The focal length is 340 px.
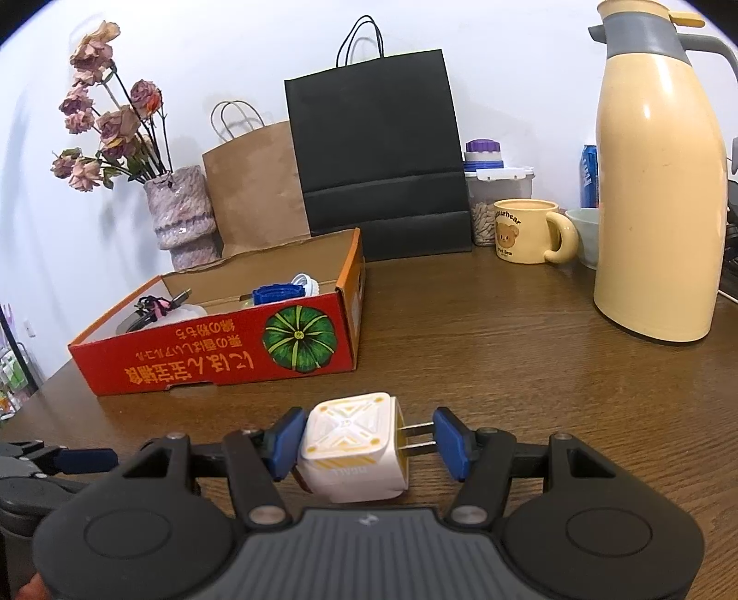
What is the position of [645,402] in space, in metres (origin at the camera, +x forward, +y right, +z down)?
(0.178, 0.190, 0.048)

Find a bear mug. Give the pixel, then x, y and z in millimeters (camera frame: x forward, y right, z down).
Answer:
(526, 231), at (404, 205, -134)

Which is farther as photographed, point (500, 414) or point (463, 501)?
point (500, 414)

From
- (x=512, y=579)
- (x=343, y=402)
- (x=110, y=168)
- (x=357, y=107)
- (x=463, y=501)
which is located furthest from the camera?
(x=110, y=168)

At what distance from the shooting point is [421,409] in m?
0.226

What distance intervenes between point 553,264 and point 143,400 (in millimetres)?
518

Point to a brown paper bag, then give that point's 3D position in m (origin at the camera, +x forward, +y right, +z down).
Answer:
(256, 185), at (0.556, -0.206, -0.268)

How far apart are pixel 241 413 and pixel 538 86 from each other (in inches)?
26.85

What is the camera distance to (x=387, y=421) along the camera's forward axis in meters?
0.126

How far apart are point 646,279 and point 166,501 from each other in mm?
325

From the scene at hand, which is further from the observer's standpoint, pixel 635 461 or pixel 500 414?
pixel 500 414

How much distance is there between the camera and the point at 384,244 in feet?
1.726

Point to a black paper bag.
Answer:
[378, 166]

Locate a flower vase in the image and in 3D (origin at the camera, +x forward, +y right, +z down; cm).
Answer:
[182, 213], at (55.0, -35.5, -22.7)

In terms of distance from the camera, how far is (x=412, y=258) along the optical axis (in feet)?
1.704

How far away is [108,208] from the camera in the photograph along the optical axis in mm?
680

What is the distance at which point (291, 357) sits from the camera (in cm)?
27.1

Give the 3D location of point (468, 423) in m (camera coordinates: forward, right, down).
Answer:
(0.206, 0.062, 0.057)

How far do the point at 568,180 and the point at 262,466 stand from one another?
0.686 metres

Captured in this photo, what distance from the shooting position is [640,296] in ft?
0.739

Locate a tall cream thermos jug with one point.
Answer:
[657, 185]

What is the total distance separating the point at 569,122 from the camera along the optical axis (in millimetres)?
467
